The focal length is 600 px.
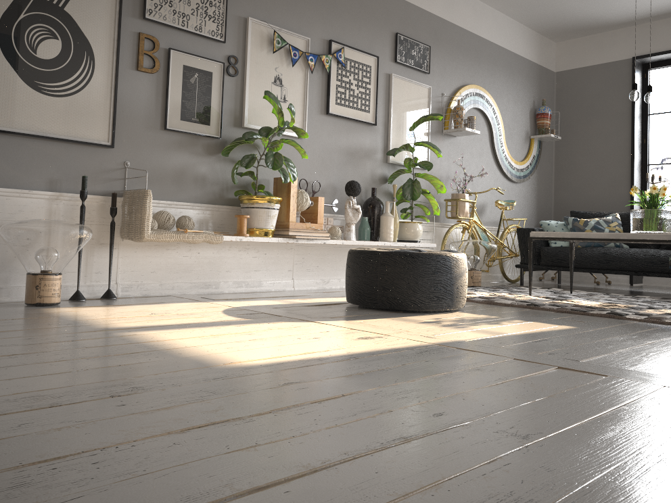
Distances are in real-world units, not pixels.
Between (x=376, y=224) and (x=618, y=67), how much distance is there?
405cm

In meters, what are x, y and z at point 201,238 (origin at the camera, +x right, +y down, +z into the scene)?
(-0.81, -0.08, 3.65)

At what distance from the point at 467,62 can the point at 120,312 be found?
15.0 ft

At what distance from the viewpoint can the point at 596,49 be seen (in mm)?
7062

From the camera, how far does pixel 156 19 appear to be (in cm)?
368

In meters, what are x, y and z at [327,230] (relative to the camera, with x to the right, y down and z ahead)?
(-0.07, -0.17, 4.66)

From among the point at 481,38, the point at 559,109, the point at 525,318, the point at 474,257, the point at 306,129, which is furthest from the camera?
the point at 559,109

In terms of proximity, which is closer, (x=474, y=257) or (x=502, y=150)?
(x=474, y=257)

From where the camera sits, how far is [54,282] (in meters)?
3.05

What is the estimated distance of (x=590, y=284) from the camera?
21.7 ft

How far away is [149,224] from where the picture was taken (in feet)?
11.2

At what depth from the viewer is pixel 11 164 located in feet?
10.4

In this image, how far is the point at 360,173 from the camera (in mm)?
5042

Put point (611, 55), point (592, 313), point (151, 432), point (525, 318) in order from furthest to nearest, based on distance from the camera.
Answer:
point (611, 55), point (592, 313), point (525, 318), point (151, 432)

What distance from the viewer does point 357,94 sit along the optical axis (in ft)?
16.2

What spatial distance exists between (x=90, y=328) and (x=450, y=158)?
4303 mm

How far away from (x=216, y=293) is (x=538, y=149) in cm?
469

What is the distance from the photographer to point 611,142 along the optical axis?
22.8 feet

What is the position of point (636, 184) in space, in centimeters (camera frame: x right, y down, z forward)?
(344, -77, 678)

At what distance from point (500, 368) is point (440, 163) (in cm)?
413

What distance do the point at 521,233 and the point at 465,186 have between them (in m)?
0.75

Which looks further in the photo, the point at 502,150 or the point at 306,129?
the point at 502,150

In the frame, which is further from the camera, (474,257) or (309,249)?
(474,257)
